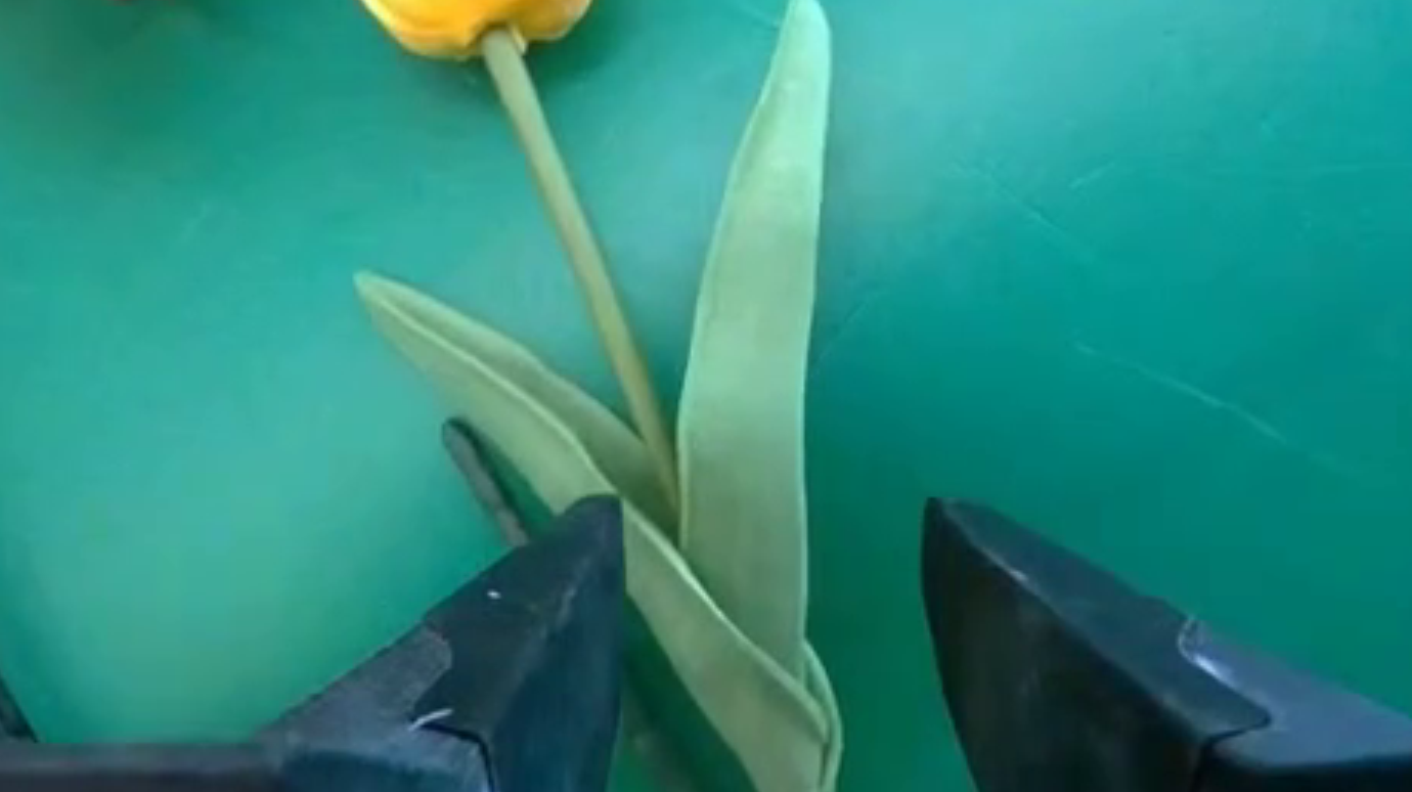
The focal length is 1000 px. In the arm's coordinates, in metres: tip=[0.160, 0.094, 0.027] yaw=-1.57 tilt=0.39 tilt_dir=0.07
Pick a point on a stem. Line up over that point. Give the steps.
Stem: pixel (498, 44)
Going straight down, the gripper lands at: (764, 523)
Offset right in the image ≈ -0.034 m
Offset up in the image ≈ 0.061 m
Image right, in the arm's axes = (cos(yaw), sin(yaw)) = (cos(-1.57), sin(-1.57)) = (0.001, -1.000)
Image up, in the arm's axes = (-sin(yaw), cos(yaw)) = (1.000, 0.001)
Move = offset right × image right + offset up × image up = -0.034 × (0.001, -1.000) + 0.061 × (1.000, 0.001) = (0.061, 0.034) m
Target = tip + move = (0.160, 0.094) + (0.061, 0.034) = (0.221, 0.128) m
Length of the move = √(0.061² + 0.034²) = 0.070 m
Lined up before moving (within 0.02 m)? 0.070 ≥ 0.02, so no
